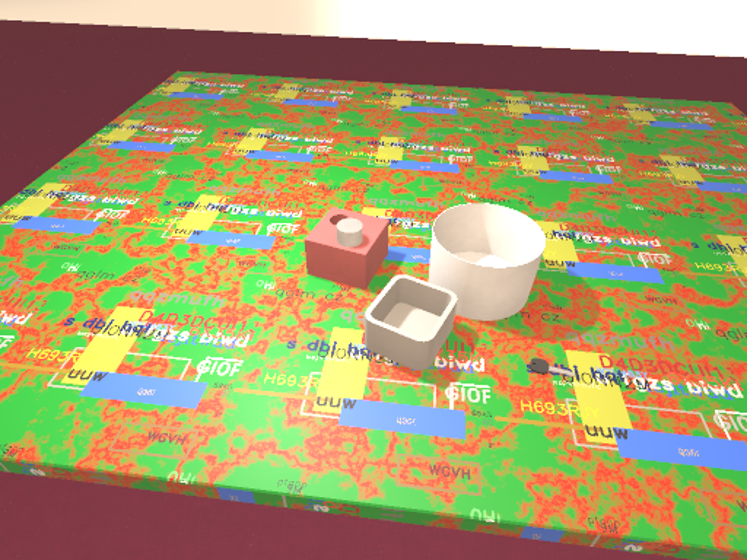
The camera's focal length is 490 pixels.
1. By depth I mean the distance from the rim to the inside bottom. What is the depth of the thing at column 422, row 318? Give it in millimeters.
45
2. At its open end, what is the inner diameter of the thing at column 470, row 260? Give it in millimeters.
149
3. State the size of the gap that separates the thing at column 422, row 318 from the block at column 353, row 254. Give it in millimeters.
50
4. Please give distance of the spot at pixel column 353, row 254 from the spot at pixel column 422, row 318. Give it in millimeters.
130
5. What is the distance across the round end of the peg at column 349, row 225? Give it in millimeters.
37
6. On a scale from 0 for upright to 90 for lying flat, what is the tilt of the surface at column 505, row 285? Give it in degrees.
1
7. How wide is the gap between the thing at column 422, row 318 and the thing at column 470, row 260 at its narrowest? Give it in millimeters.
15
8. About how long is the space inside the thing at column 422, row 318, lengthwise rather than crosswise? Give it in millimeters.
89
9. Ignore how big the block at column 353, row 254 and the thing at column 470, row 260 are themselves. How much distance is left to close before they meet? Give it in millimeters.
75
